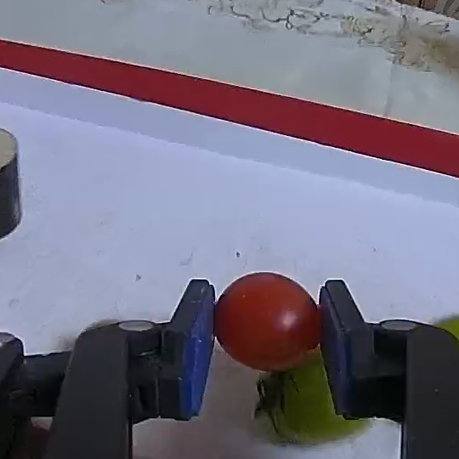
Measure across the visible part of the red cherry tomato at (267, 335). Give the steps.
Real span ~ 2.1 cm
Opposite edges: (267, 272), (267, 371)
Span in pixels = 371 - 272 = 99 px
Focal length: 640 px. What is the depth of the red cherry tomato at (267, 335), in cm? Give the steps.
Depth = focal length * real span / span in pixels = 640 * 2.1 / 99 = 13.6 cm
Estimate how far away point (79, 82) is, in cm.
30.3
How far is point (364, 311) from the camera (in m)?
0.222
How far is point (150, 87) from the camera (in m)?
0.298
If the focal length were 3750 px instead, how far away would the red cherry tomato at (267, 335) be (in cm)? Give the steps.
Depth = focal length * real span / span in pixels = 3750 * 2.1 / 99 = 79.5 cm
